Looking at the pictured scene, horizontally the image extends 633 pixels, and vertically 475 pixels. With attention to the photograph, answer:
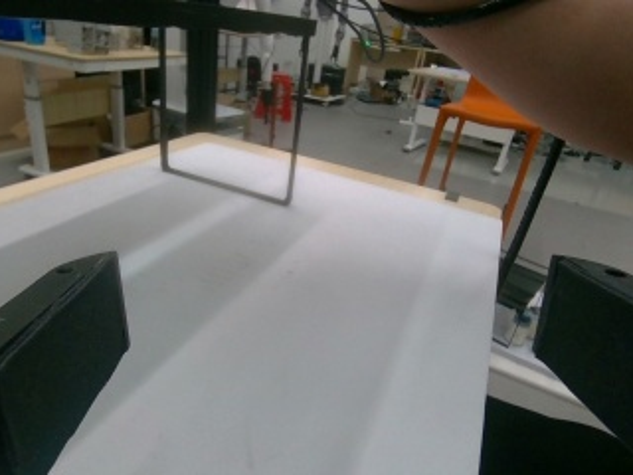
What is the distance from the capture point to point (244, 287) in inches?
13.63

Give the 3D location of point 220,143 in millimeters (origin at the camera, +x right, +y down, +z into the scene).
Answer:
(-158, -154, 694)

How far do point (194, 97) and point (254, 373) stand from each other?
1294mm

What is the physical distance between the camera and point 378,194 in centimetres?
58.6

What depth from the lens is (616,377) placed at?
0.254 ft

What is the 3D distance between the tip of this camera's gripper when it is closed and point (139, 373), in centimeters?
18.9

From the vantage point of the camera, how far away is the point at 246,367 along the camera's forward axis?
27.1cm

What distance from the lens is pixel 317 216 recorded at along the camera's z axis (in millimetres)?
495

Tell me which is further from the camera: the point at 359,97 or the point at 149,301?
the point at 359,97

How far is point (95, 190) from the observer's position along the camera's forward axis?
46.7 cm

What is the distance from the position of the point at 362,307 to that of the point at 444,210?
0.271 meters

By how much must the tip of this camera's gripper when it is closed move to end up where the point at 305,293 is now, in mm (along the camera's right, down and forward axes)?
(-11, 39, 239)

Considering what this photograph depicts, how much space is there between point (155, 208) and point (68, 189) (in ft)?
0.355

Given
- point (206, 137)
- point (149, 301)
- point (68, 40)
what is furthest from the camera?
point (68, 40)

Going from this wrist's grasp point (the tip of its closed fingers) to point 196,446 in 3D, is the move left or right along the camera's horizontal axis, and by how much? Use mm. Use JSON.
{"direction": "left", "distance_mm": 63}

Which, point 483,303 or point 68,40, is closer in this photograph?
point 483,303

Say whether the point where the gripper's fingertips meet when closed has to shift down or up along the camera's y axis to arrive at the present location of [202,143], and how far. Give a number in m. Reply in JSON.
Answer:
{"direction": "up", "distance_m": 0.159}

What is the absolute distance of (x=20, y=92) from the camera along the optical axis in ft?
7.634

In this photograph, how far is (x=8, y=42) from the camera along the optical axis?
170.0 centimetres

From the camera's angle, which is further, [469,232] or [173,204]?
[469,232]

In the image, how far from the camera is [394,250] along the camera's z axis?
44.7 cm

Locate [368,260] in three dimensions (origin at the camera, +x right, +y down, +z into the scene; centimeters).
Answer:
(5.0, 2.2, 42.1)

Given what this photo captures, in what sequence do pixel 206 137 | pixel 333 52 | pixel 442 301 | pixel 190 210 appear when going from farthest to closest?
pixel 333 52
pixel 206 137
pixel 190 210
pixel 442 301

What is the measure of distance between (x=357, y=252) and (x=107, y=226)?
24.4 cm

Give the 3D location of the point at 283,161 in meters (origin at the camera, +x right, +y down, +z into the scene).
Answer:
(-0.051, -0.116, 0.655)

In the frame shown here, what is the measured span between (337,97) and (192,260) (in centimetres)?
453.8

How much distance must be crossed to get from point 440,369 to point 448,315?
0.069m
